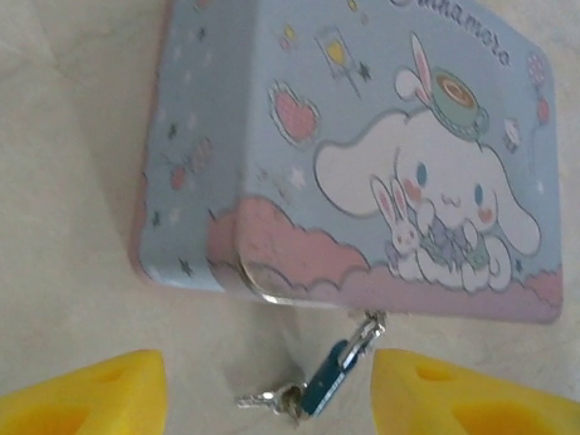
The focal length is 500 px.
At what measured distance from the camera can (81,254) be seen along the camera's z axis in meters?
0.167

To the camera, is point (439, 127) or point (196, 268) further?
point (439, 127)

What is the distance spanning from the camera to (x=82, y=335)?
0.165 meters

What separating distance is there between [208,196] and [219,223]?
1.1 cm

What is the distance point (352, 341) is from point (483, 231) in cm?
6.7

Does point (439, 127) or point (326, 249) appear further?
point (439, 127)

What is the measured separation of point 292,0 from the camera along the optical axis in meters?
0.136

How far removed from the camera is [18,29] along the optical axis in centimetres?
15.8

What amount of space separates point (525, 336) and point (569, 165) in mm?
168

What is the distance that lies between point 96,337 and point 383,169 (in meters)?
0.111

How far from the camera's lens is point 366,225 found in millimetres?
148

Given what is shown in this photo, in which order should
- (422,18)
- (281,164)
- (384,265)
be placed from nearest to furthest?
(281,164) → (384,265) → (422,18)

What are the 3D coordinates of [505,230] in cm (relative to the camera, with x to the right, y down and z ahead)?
(8.4, 0.5, 19.7)

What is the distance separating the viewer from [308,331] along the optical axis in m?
0.228

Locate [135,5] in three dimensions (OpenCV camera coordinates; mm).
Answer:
(-61, -84, 187)

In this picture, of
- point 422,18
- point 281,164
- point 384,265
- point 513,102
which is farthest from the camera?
point 513,102

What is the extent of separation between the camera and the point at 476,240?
18.4 cm

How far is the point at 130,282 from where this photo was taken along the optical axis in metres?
0.177

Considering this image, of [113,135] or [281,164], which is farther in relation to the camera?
[113,135]

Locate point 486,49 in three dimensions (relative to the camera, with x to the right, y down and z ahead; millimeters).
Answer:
(80, -69, 201)

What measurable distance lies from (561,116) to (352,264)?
1.220 ft

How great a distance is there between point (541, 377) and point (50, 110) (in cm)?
35.5

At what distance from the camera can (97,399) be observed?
0.071 metres
